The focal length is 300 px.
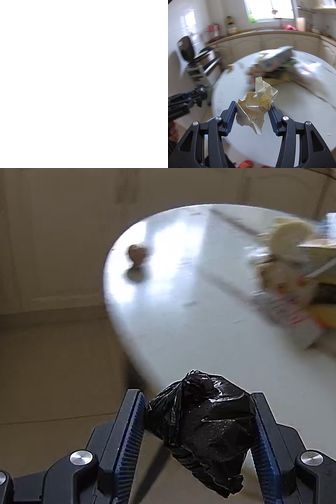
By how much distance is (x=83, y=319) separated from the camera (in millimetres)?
1259

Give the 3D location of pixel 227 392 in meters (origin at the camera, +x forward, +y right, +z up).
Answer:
(0.112, 0.022, -0.021)

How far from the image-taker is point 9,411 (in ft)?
3.01

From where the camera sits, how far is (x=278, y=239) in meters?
0.30

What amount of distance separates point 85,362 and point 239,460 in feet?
3.54

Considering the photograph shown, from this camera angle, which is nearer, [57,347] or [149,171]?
[149,171]

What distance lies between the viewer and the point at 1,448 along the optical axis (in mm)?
818

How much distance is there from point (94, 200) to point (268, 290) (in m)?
0.83

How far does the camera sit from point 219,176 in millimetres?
980

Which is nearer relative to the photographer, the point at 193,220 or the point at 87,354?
the point at 193,220

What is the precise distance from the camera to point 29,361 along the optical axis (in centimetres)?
109.0

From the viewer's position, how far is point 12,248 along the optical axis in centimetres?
95.3

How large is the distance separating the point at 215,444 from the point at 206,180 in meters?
1.06

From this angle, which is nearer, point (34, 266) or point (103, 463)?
point (103, 463)

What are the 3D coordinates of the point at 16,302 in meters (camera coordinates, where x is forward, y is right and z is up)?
(1.109, -0.598, 0.125)

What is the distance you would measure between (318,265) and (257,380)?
0.14m

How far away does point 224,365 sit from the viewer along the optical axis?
8.68 inches

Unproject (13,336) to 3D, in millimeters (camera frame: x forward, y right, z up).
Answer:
(1170, -644, -8)

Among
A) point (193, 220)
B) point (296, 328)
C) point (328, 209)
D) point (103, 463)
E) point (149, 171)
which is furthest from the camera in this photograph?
point (328, 209)

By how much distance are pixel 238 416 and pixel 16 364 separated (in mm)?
1138

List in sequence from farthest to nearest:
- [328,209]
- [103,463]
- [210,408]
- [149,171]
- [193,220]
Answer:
1. [328,209]
2. [149,171]
3. [193,220]
4. [210,408]
5. [103,463]

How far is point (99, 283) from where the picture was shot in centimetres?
116.3
